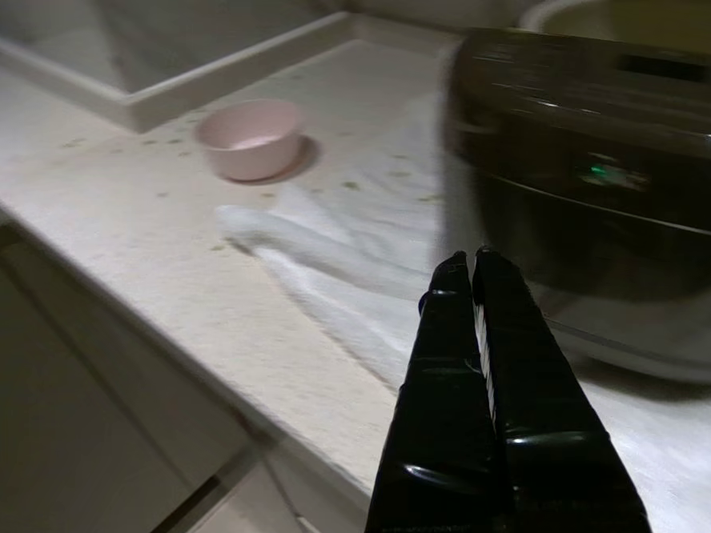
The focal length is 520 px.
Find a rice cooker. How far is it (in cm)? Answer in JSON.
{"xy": [677, 178], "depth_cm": 23.1}
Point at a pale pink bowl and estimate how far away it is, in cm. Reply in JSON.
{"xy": [251, 158], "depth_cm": 55.0}
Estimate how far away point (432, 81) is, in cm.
75.0
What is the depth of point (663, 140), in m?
0.226
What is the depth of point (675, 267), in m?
0.259
